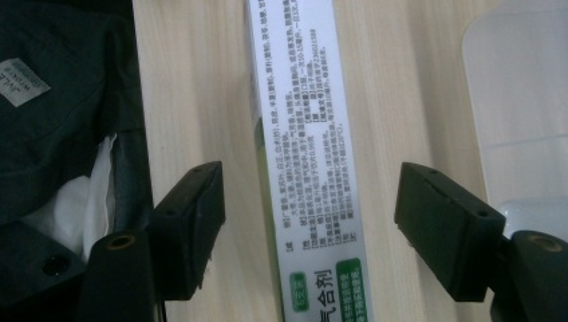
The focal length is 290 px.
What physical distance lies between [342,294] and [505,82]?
20.1 cm

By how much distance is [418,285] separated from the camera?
0.190 metres

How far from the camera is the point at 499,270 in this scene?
0.230 feet

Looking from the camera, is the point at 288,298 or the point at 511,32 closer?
the point at 288,298

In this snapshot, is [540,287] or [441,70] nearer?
[540,287]

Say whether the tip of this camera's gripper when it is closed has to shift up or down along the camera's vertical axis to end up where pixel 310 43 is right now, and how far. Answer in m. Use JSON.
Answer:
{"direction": "up", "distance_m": 0.044}

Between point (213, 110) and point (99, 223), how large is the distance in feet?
0.478

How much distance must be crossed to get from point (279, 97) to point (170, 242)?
49mm

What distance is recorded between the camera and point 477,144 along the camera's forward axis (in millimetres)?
196

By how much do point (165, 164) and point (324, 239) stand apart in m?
0.124

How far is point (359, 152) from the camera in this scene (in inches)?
7.31

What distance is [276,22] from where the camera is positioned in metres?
0.086

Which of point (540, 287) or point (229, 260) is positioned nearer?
point (540, 287)

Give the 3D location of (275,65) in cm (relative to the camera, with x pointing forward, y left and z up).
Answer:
(8.6, 0.2, 2.9)

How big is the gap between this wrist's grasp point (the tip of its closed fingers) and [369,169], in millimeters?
87

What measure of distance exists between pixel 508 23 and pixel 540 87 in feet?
0.165

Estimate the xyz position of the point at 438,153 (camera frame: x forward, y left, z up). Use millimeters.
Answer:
(192, -104, 5)

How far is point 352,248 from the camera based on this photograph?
8.7 centimetres

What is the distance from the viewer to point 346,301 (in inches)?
3.38

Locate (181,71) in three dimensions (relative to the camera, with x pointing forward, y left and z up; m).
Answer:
(0.176, 0.061, 0.055)

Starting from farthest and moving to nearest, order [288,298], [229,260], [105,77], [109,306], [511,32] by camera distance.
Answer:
1. [105,77]
2. [511,32]
3. [229,260]
4. [288,298]
5. [109,306]

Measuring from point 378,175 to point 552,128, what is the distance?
13.4 centimetres

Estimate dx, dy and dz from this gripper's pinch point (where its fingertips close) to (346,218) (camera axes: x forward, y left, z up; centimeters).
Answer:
(-2.6, -1.0, -0.9)

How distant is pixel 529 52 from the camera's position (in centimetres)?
20.1

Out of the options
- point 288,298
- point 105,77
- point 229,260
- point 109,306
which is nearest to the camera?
point 109,306

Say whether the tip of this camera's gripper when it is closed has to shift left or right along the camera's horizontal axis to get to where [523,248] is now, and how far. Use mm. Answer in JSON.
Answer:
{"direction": "right", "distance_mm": 45}

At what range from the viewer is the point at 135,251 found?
0.064 m
